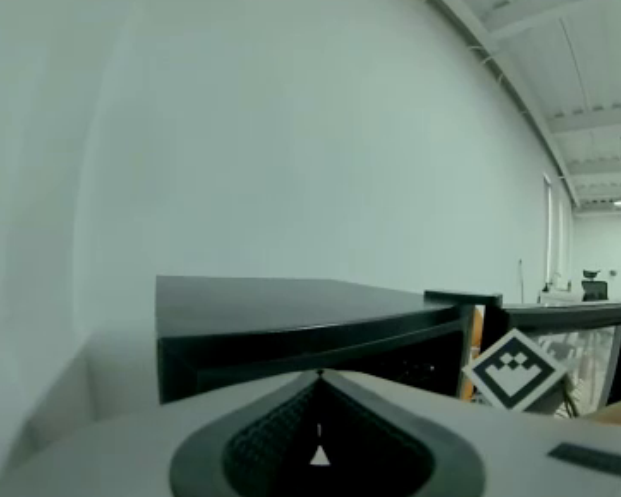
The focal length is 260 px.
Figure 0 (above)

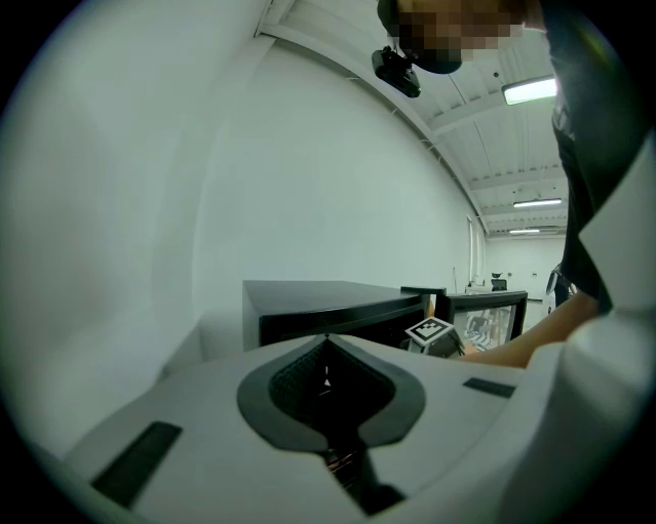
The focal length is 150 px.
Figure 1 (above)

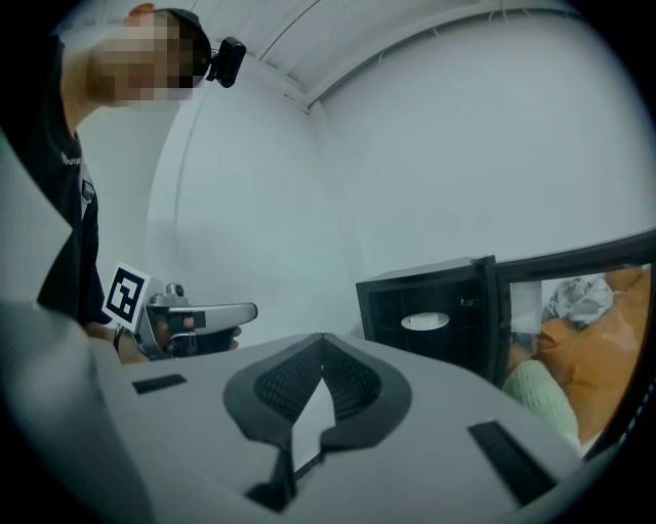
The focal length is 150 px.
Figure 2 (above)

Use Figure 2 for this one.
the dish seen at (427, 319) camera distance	42.3 cm
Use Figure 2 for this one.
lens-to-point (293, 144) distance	90.8 cm
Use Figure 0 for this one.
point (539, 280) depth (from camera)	228.6 cm
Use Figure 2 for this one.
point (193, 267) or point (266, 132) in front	point (193, 267)
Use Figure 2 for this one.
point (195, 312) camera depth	14.2 cm
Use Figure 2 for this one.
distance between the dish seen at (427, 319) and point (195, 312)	55.8 cm
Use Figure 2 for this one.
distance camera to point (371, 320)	47.0 cm
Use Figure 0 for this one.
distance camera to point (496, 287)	154.5 cm
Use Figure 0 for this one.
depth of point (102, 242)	47.3 cm
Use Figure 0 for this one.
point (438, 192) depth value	112.4 cm
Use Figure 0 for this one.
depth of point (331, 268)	80.6 cm
